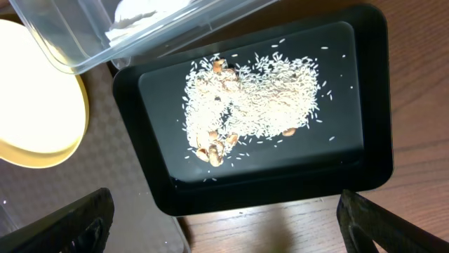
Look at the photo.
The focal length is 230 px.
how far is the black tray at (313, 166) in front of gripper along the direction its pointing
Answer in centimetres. 16.8 centimetres
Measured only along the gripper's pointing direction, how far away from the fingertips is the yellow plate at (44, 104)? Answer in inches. 8.3 inches
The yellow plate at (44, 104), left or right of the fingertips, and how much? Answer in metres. left 0.239 metres
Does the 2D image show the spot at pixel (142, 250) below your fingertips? yes
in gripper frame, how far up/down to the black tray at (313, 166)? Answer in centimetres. down 9.4 centimetres
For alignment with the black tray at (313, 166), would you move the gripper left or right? right
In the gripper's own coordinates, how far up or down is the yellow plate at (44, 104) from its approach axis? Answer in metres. down 0.028 metres
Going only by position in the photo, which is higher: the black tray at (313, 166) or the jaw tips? the black tray at (313, 166)
